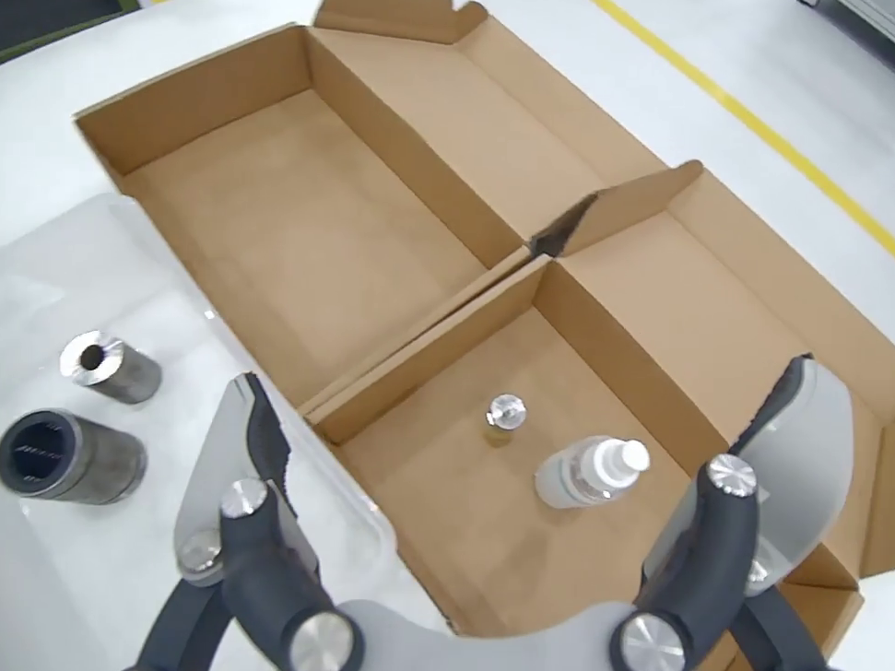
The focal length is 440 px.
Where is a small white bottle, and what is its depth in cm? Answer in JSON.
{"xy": [592, 472], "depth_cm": 24.1}
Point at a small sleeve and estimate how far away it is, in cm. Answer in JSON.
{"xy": [110, 370], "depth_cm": 28.0}
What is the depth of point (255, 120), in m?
0.427
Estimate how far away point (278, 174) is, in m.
0.408
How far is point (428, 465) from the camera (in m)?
0.331
